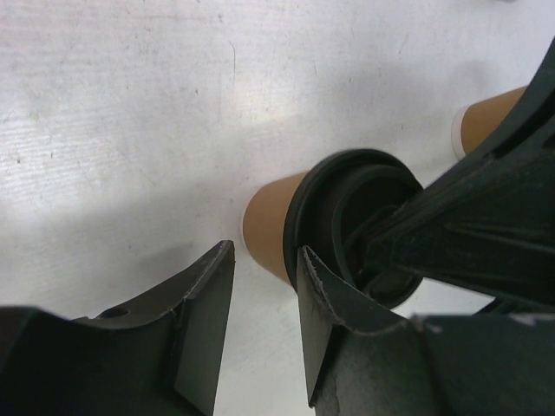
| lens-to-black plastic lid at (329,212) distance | 5.8 inches |
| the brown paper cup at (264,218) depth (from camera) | 8.0 inches |
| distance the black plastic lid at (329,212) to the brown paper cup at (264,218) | 2.5 inches |
